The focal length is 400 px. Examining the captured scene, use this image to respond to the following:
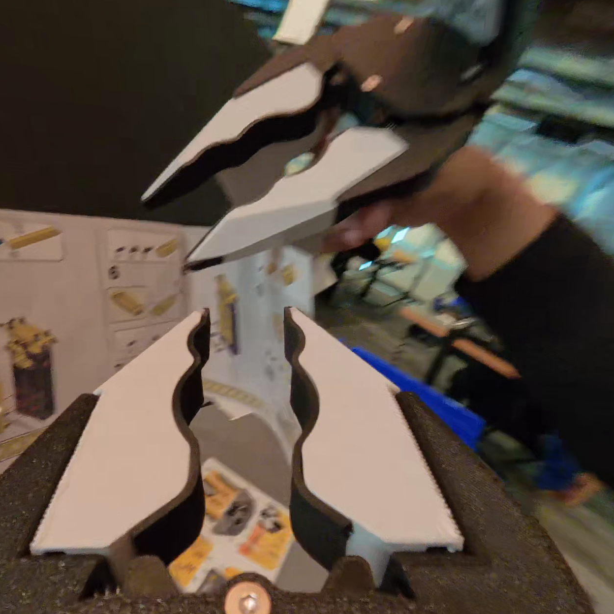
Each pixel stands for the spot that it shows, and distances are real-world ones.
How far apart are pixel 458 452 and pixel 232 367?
0.185 meters

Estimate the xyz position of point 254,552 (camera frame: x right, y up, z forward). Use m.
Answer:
(-0.052, -0.244, 0.362)

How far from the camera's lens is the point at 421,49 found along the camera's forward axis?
20.7 cm

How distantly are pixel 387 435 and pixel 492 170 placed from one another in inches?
9.25

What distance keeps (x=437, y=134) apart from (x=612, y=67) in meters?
5.040

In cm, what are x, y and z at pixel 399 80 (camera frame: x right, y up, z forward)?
(3.9, 9.9, 19.9)

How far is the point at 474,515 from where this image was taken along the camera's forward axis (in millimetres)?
68

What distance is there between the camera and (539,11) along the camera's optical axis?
13.466 ft

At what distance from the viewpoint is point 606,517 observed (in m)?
2.734

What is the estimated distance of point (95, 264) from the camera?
0.211 metres

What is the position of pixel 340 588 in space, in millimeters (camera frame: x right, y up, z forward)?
(5, -41, 54)

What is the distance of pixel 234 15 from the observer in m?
0.319

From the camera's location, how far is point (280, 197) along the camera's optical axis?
0.174m

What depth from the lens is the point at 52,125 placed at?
186 mm

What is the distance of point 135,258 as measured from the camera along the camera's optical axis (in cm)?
23.7
